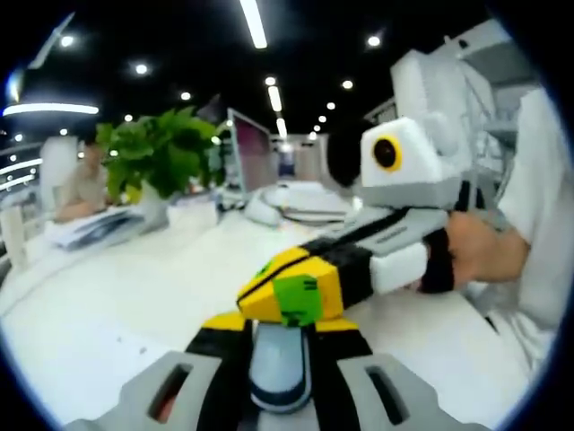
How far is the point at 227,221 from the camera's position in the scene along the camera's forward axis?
0.382 m

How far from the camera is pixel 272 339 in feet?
0.234

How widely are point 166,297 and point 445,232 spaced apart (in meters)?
0.228

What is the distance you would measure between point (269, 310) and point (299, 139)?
5.995 m

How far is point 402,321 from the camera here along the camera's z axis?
0.362 feet

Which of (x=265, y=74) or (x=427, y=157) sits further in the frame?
(x=265, y=74)

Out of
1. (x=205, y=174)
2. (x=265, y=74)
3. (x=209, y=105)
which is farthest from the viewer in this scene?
(x=265, y=74)

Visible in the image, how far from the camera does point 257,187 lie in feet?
1.760

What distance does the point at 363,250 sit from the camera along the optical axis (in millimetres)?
85

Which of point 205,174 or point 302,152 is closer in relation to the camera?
point 205,174

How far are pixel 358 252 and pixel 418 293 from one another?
0.375 ft

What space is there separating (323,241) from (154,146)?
0.336m

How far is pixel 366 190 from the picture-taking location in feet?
0.481

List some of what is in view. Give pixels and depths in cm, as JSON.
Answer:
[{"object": "potted plant", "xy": [160, 162], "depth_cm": 27.8}]

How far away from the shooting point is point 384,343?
0.309 ft

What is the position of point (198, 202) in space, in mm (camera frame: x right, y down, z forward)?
(-165, -38, 329)

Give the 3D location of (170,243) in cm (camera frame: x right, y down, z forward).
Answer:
(-18.5, 3.3, 26.3)

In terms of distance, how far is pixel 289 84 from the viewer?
3456 millimetres
